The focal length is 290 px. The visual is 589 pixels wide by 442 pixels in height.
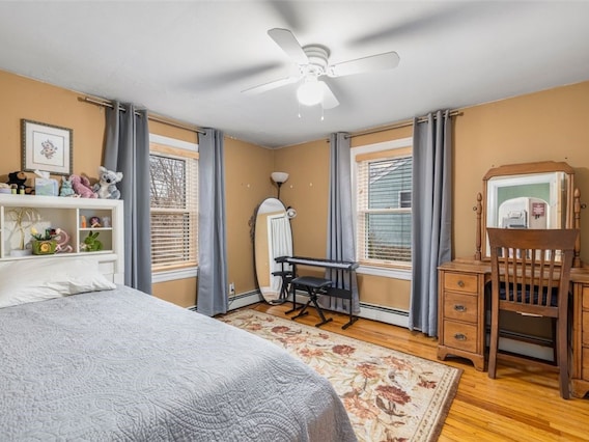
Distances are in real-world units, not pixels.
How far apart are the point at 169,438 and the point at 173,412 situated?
2.3 inches

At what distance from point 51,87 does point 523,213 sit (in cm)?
420

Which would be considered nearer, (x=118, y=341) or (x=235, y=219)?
(x=118, y=341)

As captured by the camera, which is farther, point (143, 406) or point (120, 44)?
point (120, 44)

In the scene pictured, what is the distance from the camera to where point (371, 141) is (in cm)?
360

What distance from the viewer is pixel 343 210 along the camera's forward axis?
3.70m

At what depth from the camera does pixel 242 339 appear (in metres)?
1.25

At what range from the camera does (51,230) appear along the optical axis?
2.27m

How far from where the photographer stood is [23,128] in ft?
7.17

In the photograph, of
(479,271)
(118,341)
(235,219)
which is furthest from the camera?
(235,219)

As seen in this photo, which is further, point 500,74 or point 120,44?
point 500,74

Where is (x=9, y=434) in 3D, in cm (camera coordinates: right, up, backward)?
(-68, -51, -66)

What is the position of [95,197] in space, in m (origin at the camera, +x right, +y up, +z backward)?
(-1.77, 0.21, -2.48)

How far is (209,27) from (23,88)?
1.73 m

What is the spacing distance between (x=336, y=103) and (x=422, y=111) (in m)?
1.22

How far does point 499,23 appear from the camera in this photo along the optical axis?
1.69 metres

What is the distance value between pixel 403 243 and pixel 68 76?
363 cm

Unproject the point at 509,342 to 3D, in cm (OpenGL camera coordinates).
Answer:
(196, -112, -273)

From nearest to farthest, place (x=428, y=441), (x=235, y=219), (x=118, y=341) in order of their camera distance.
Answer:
1. (x=118, y=341)
2. (x=428, y=441)
3. (x=235, y=219)

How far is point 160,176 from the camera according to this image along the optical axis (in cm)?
323

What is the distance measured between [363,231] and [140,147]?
9.05ft

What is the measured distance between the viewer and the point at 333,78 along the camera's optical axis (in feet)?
7.48

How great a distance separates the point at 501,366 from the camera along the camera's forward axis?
97.9 inches
